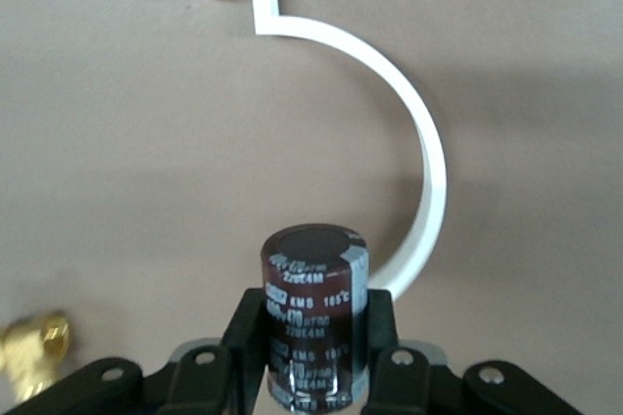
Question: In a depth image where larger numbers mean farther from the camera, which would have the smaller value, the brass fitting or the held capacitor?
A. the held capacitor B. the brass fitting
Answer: A.

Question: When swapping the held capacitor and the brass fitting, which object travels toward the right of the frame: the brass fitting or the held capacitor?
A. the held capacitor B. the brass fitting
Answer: B.

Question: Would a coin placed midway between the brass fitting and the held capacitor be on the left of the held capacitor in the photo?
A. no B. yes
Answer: B.

